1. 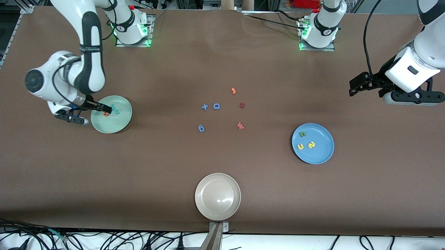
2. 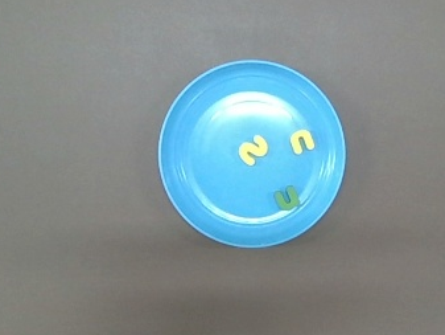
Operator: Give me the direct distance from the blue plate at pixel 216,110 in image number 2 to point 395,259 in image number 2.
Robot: 264 mm
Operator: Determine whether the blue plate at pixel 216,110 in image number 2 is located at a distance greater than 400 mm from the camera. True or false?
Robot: True
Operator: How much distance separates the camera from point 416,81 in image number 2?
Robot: 555 mm
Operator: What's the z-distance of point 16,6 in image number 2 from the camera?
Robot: 563 mm
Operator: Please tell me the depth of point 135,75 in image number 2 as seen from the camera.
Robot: 565 mm
